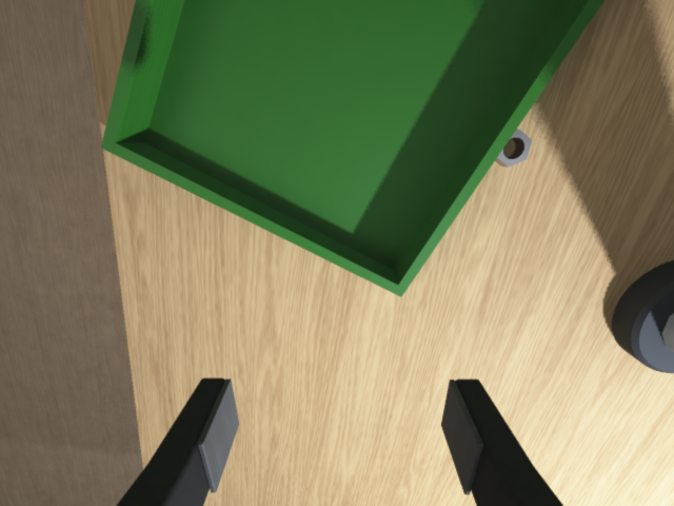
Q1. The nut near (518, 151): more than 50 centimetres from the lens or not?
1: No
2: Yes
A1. 1

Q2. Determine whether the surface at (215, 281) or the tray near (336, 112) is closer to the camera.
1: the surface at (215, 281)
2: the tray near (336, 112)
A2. 2

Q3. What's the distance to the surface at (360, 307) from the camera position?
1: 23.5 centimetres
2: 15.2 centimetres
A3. 1

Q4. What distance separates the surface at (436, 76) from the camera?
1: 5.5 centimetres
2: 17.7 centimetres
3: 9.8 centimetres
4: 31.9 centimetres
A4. 2

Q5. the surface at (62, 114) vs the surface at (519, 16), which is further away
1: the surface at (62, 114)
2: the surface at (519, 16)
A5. 1

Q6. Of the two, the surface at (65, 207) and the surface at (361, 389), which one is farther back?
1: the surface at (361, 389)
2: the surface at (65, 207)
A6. 2

